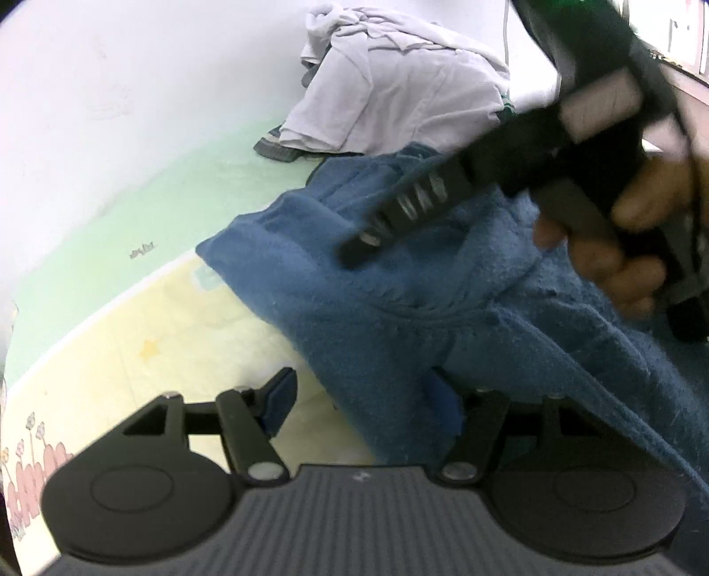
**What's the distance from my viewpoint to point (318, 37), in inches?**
14.5 in

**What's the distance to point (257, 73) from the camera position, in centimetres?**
39.8 cm

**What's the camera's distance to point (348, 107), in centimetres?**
33.4 cm

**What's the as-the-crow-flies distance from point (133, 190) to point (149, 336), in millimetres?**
308 mm

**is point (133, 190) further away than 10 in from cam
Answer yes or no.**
yes

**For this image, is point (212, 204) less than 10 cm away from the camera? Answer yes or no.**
no

